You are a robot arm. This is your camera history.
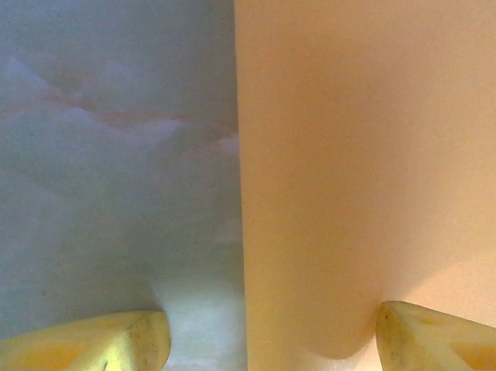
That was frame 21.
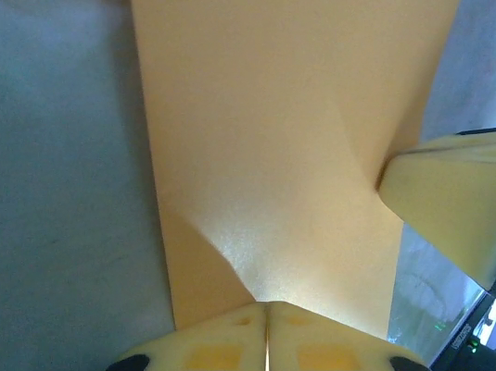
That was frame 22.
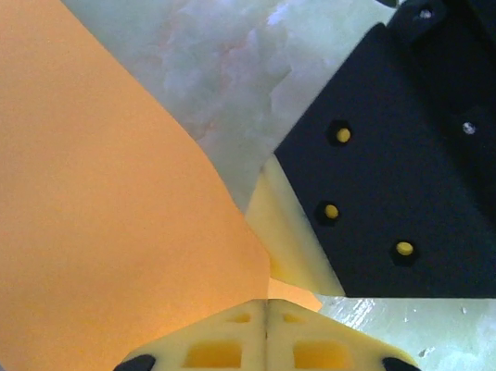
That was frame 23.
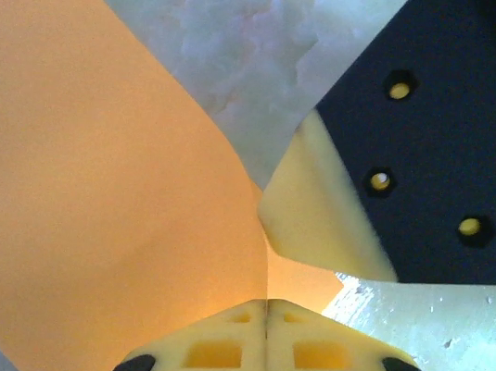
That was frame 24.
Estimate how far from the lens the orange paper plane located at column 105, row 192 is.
0.133m, roughly.
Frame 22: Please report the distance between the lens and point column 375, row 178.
I'd say 0.113m.
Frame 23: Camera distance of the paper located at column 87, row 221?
Roughly 0.148m.
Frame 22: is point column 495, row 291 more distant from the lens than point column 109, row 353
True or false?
True.
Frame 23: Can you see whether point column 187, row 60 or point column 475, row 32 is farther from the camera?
Point column 187, row 60 is more distant.
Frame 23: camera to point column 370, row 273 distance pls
It's about 0.077m away.
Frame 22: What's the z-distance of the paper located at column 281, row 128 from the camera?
Roughly 0.074m.
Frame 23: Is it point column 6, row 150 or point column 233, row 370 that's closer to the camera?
Going with point column 233, row 370.
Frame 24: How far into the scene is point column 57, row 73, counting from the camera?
Roughly 0.137m from the viewpoint.
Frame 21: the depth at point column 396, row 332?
Estimated at 0.081m.
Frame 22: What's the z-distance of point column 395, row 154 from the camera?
0.115m.
